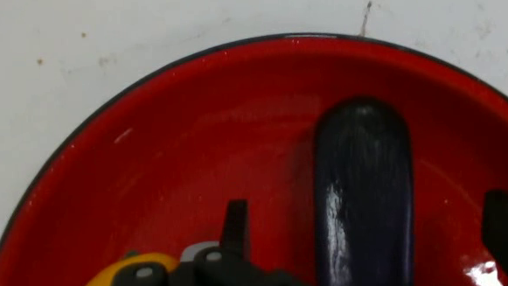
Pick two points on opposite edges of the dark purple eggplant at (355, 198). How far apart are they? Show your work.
Real size ≈ 3.5 cm
Opposite edges: (315, 198), (413, 198)
Size in pixels = 413 - 315 = 98 px
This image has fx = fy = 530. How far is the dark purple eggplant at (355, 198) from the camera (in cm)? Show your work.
Distance from the camera = focal length · real size / size in pixels = 530 · 3.5 / 98 = 18.9 cm
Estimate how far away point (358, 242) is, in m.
0.186
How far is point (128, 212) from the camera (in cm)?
22.8
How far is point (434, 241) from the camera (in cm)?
21.6
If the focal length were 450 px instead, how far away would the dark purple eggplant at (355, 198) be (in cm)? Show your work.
Distance from the camera = focal length · real size / size in pixels = 450 · 3.5 / 98 = 16.1 cm
